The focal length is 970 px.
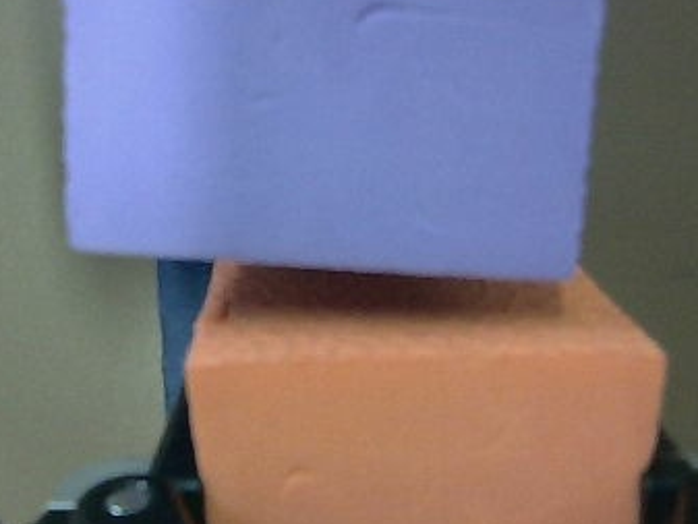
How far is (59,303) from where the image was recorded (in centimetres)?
18.1

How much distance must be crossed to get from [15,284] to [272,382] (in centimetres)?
8.3

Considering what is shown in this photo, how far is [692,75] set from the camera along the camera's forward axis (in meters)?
0.166

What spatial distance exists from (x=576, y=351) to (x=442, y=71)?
0.120ft

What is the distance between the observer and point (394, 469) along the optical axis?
0.119 m

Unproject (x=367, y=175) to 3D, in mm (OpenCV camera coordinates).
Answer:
(2, -10, 107)

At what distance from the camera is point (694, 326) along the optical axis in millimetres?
179

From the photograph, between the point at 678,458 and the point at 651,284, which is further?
the point at 651,284

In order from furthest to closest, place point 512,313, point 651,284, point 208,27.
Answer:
point 651,284 → point 512,313 → point 208,27

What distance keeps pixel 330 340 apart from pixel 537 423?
0.086ft

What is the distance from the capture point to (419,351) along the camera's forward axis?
0.379ft

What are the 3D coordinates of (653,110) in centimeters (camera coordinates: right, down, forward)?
(5.3, -2.6, 16.8)

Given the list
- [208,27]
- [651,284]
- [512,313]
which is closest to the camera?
[208,27]

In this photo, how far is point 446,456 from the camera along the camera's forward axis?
119 mm

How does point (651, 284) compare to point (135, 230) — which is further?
point (651, 284)

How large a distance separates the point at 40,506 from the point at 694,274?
13.2cm

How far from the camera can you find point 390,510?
0.397ft

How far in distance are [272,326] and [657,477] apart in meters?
0.050

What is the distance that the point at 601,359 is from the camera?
0.115m

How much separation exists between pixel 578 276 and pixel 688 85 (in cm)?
5.3

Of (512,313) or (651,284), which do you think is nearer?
(512,313)

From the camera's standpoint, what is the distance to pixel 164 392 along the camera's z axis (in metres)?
0.185

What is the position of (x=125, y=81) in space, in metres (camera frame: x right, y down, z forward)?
(-0.024, -0.020, 0.104)
